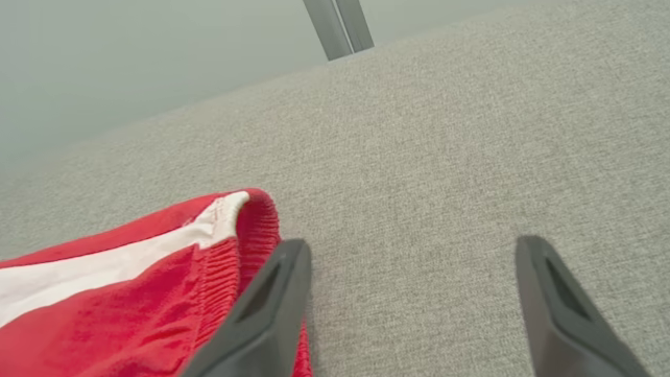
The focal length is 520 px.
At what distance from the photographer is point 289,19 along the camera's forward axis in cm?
74.6

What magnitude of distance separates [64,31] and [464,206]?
0.74 m

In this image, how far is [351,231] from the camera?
0.805 ft

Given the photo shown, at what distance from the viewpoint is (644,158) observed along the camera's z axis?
8.42 inches

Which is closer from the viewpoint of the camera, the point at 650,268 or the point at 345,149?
the point at 650,268

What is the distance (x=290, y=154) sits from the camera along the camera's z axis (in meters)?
0.32

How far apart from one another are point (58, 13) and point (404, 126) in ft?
2.15

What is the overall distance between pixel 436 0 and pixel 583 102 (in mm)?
516

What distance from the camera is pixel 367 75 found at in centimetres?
38.4

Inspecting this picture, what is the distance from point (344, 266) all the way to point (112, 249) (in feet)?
0.39

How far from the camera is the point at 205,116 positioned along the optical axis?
440mm

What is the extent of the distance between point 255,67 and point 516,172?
2.013ft

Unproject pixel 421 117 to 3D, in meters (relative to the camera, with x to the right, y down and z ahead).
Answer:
(0.051, -0.042, 0.303)

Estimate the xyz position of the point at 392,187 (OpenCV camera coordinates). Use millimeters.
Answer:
(30, 0, 260)

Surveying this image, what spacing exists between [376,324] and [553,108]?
15.3 centimetres

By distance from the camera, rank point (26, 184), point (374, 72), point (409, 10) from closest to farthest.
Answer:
point (374, 72), point (26, 184), point (409, 10)

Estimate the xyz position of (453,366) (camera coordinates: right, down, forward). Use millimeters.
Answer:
(42, 63, 175)

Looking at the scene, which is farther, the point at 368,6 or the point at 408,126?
the point at 368,6

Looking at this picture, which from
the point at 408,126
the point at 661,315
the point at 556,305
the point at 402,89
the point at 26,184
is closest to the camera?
the point at 556,305

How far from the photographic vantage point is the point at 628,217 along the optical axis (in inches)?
7.58

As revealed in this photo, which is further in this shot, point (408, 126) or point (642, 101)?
point (408, 126)

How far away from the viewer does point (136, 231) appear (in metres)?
0.26

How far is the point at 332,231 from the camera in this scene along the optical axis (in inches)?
9.84
